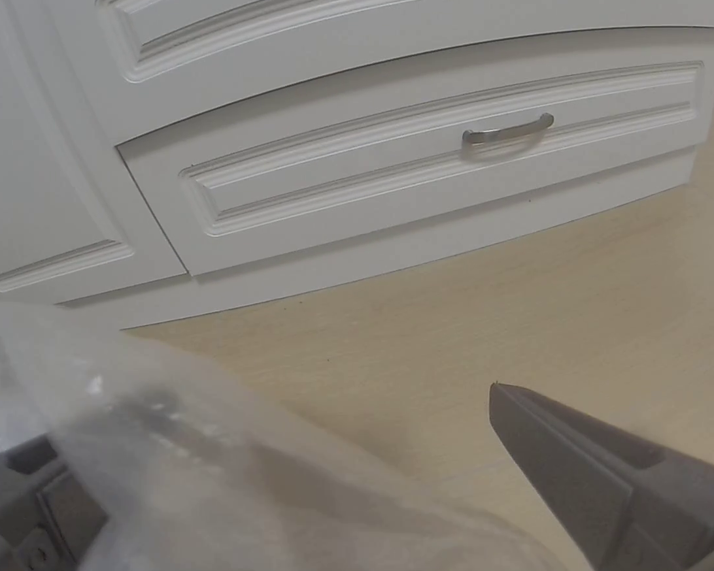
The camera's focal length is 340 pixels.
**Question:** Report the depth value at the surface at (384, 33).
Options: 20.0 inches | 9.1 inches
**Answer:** 9.1 inches

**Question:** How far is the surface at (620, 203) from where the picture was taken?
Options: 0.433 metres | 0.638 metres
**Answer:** 0.433 metres

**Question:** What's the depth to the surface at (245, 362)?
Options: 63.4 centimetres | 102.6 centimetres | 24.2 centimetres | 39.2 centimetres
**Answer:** 39.2 centimetres

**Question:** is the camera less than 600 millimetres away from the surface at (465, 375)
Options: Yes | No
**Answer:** Yes

